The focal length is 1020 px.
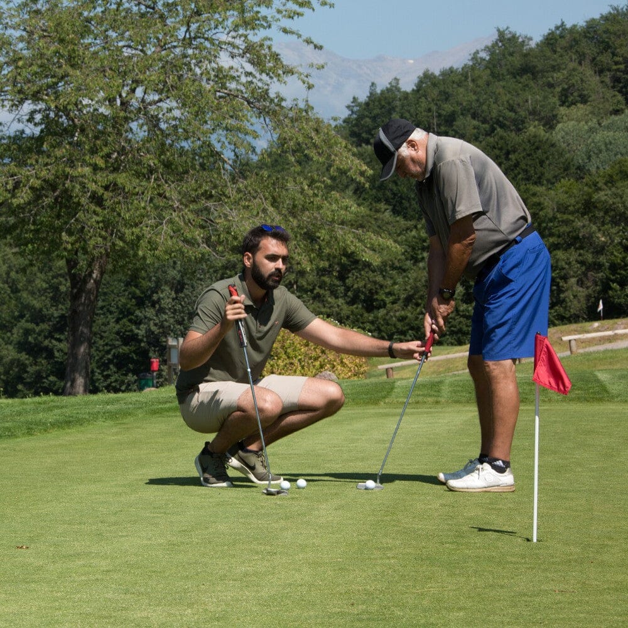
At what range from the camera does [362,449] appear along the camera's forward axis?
7676 millimetres

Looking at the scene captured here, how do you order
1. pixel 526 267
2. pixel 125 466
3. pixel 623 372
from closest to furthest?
pixel 526 267 < pixel 125 466 < pixel 623 372

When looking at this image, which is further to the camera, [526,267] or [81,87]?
[81,87]

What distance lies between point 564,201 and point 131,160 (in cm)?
4367

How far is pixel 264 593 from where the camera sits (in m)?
3.07

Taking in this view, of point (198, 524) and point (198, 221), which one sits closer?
point (198, 524)

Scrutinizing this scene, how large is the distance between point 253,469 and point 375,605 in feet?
10.2

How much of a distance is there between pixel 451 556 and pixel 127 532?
4.52 ft

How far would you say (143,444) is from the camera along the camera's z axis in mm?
8602

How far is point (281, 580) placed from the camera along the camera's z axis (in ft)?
10.7

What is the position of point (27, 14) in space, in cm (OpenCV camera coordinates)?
(-714, -745, 2534)

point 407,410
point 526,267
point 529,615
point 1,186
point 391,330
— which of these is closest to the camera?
point 529,615

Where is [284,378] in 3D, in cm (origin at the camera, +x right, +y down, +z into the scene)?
(-18, 40, 626)

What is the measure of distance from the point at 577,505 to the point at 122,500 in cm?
222

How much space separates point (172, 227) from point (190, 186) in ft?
5.06

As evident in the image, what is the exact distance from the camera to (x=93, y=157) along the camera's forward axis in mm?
23578

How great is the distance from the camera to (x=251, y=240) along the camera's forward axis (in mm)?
5848

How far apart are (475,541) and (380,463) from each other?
110 inches

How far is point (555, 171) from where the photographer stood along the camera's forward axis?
77.6 metres

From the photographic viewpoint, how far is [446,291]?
583cm

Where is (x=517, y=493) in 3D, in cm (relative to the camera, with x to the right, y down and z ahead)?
(105, 93, 525)

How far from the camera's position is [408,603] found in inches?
116

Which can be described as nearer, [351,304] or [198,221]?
[198,221]
